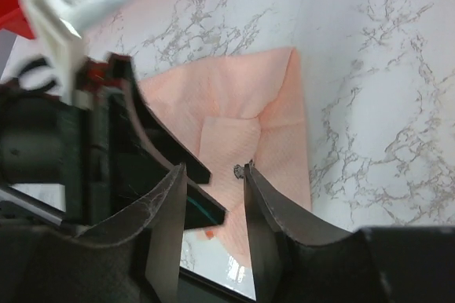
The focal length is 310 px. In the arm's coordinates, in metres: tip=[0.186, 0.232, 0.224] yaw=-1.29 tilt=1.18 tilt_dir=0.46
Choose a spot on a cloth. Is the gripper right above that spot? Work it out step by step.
Cloth: pixel (233, 110)
Where the gripper would land: (295, 197)
Gap right in the image ≈ -0.066 m
Gap up in the image ≈ 0.110 m
Image right, in the arm's axes = (cos(yaw), sin(yaw)) = (cos(-1.29), sin(-1.29)) = (0.277, -0.961)
Image up, in the arm's axes = (-sin(yaw), cos(yaw)) = (0.961, 0.277)
Move = gap right × image right + gap up × image up = -0.066 × (0.277, -0.961) + 0.110 × (0.961, 0.277) = (0.087, 0.094) m
Goal = tip + move = (0.186, 0.232) + (0.087, 0.094) = (0.273, 0.326) m
Length of the move = √(0.087² + 0.094²) = 0.128 m
Lined up (within 0.02 m)? 0.128 ≥ 0.02, so no
